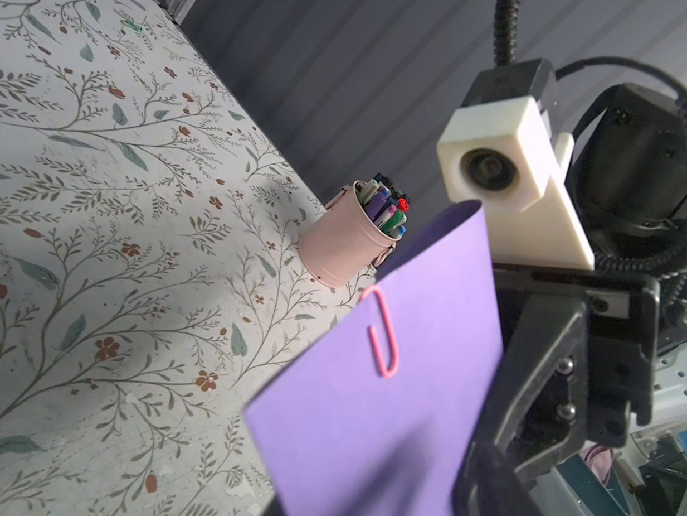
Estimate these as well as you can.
**Question:** Farther one, the spot at (x=625, y=428) or the spot at (x=136, y=17)?
a. the spot at (x=136, y=17)
b. the spot at (x=625, y=428)
**Answer:** a

**Question:** Relative to the camera, is the spot at (x=231, y=232) farther off than the spot at (x=313, y=455)?
a. Yes
b. No
**Answer:** a

**Question:** What's the distance from my viewpoint to the spot at (x=379, y=436)?
a. 1.1 cm
b. 4.0 cm
c. 7.6 cm
d. 2.1 cm
**Answer:** c

**Question:** The spot at (x=625, y=428) is how far from the spot at (x=379, y=436)?
a. 9.7 cm
b. 14.3 cm
**Answer:** b

**Question:** please estimate depth for the spot at (x=387, y=467)
a. 4.4 cm
b. 24.9 cm
c. 7.8 cm
d. 14.0 cm
**Answer:** c

**Question:** How far away from the viewer does the spot at (x=601, y=396) sit?
a. 8.2 cm
b. 15.5 cm
**Answer:** b

**Question:** Distance from the spot at (x=387, y=467) to the spot at (x=231, y=232)?
a. 41.0 cm
b. 61.2 cm
c. 91.2 cm
d. 27.5 cm
**Answer:** a

